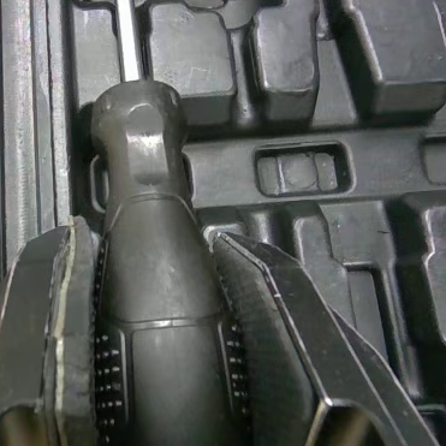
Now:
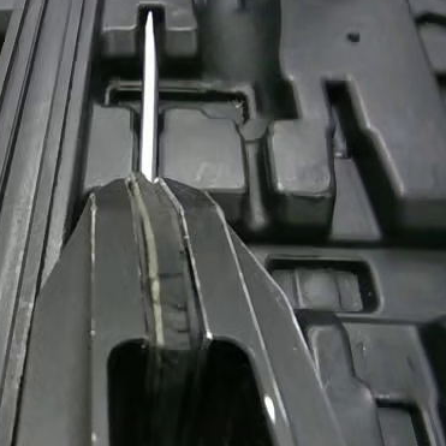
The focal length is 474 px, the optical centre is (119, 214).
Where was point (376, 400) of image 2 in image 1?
[347, 269]
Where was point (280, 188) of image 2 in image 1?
[267, 86]
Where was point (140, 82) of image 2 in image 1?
out of view
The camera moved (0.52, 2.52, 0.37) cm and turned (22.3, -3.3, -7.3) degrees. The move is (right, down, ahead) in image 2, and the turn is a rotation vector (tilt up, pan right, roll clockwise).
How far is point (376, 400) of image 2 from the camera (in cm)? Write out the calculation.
Match in image 1: (347, 269)
Lens distortion: too large to triangulate
Depth by eye ~ 9.0 cm
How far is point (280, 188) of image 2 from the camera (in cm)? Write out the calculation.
Match in image 1: (267, 86)
Lens distortion: small
Without the rotation = (267, 86) rotated by (-22.3, 3.3, 7.3) degrees = (298, 294)
Parallax in y = 294 - 188 = 106 px
Pixels from centre = 294 - 214 = 80 px
Depth = (focal length * move down - pixels from centre * move ahead) / parallax = (474 * 2.52 - 80 * 0.37) / 106 = (1194.48 - 29.6) / 106 = 1164.88 / 106 = 11.0 cm
